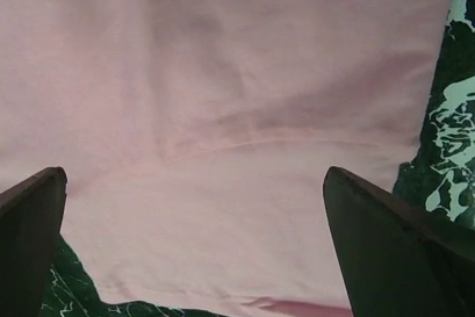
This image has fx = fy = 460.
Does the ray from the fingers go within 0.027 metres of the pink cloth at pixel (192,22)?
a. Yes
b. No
a
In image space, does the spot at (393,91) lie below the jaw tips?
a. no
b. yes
a
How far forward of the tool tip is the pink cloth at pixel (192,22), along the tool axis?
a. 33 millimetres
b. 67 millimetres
b
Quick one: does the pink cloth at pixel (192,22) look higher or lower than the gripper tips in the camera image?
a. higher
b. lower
a
